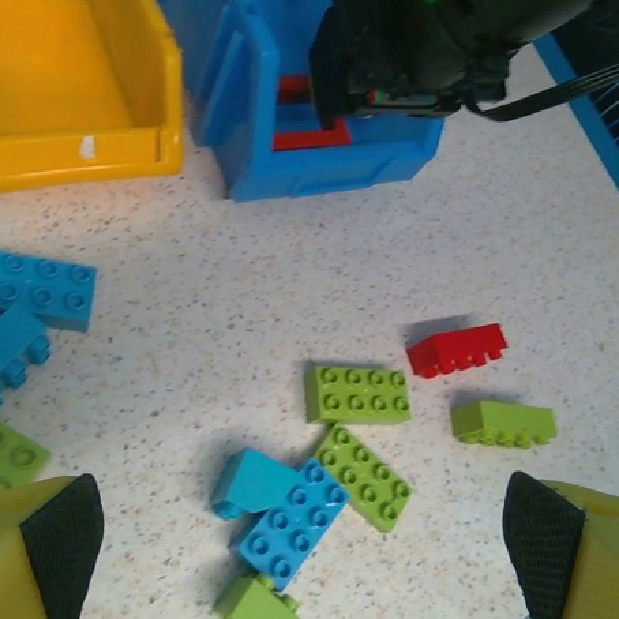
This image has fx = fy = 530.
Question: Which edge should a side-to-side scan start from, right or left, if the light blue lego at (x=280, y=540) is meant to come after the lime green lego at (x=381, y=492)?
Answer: Right

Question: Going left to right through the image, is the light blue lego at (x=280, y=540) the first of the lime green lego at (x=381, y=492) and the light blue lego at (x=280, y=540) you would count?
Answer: Yes

